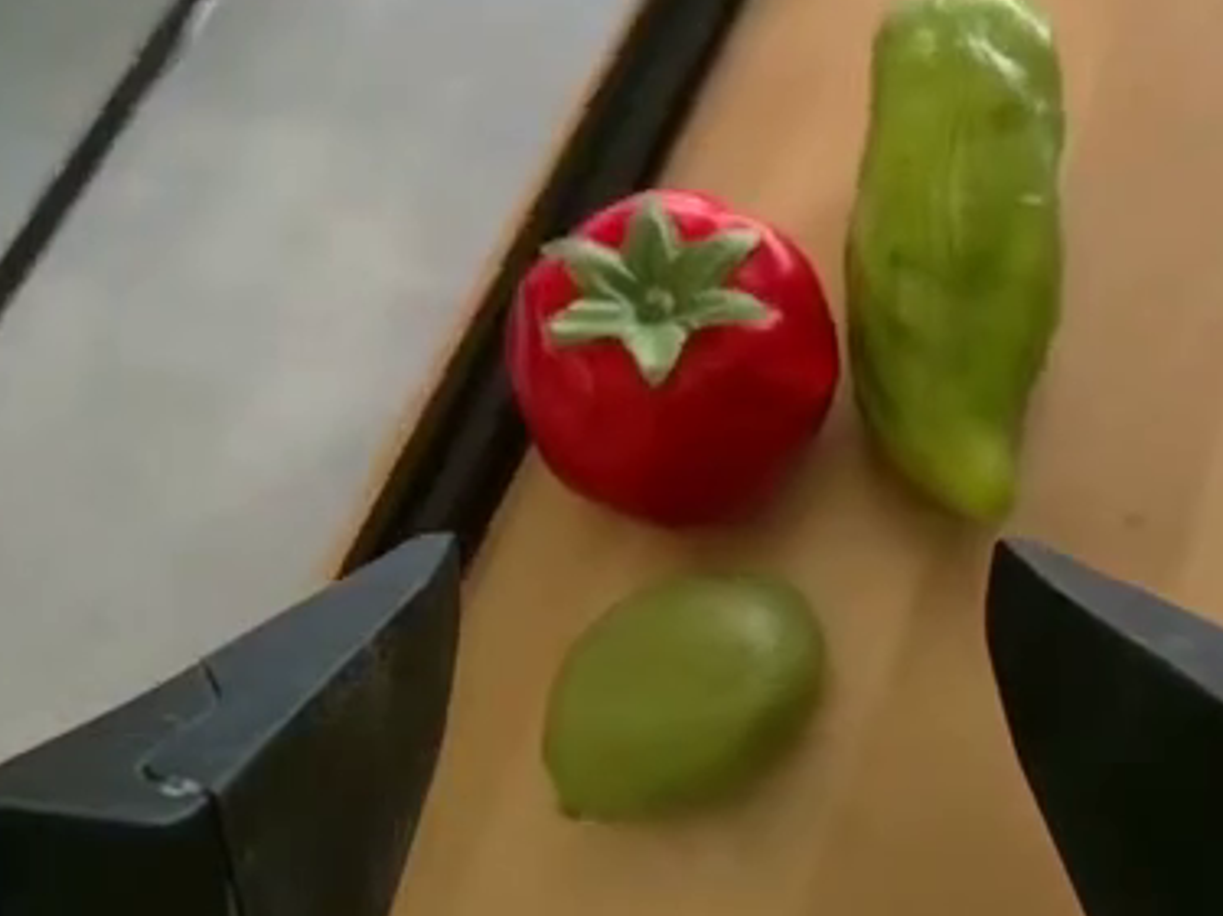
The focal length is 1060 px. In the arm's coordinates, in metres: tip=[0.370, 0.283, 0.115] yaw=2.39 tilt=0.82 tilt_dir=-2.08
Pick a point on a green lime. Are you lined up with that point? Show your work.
Green lime: pixel (689, 676)
Where the gripper would land if it went straight down: (840, 734)
Error right in the image ≈ -0.023 m
Error up in the image ≈ 0.006 m
Image right, in the arm's axes = (cos(yaw), sin(yaw)) = (cos(2.39), sin(2.39)) = (-0.731, 0.683)
Image up, in the arm's axes = (-sin(yaw), cos(yaw)) = (-0.683, -0.731)
Move = error right × image right + error up × image up = -0.023 × (-0.731, 0.683) + 0.006 × (-0.683, -0.731) = (0.013, -0.020) m
Goal = tip + move = (0.370, 0.283) + (0.013, -0.020) = (0.383, 0.263) m
Length of the move = √(0.013² + (-0.020)²) = 0.024 m
Lined up (within 0.02 m)? 0.024 ≥ 0.02, so no
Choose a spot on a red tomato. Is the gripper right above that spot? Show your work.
Red tomato: pixel (670, 334)
Where the gripper would land if it went straight down: (840, 734)
Error right in the image ≈ -0.021 m
Error up in the image ≈ 0.063 m
Image right, in the arm's axes = (cos(yaw), sin(yaw)) = (cos(2.39), sin(2.39)) = (-0.731, 0.683)
Image up, in the arm's axes = (-sin(yaw), cos(yaw)) = (-0.683, -0.731)
Move = error right × image right + error up × image up = -0.021 × (-0.731, 0.683) + 0.063 × (-0.683, -0.731) = (-0.028, -0.060) m
Goal = tip + move = (0.370, 0.283) + (-0.028, -0.060) = (0.342, 0.223) m
Length of the move = √((-0.028)² + (-0.060)²) = 0.066 m
Lined up (within 0.02 m)? 0.066 ≥ 0.02, so no
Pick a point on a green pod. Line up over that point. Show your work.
Green pod: pixel (960, 226)
Where the gripper would land if it went straight down: (840, 734)
Error right in the image ≈ 0.035 m
Error up in the image ≈ 0.090 m
Image right, in the arm's axes = (cos(yaw), sin(yaw)) = (cos(2.39), sin(2.39)) = (-0.731, 0.683)
Image up, in the arm's axes = (-sin(yaw), cos(yaw)) = (-0.683, -0.731)
Move = error right × image right + error up × image up = 0.035 × (-0.731, 0.683) + 0.090 × (-0.683, -0.731) = (-0.087, -0.042) m
Goal = tip + move = (0.370, 0.283) + (-0.087, -0.042) = (0.283, 0.241) m
Length of the move = √((-0.087)² + (-0.042)²) = 0.097 m
Lined up before the move (within 0.02 m)? 0.097 ≥ 0.02, so no
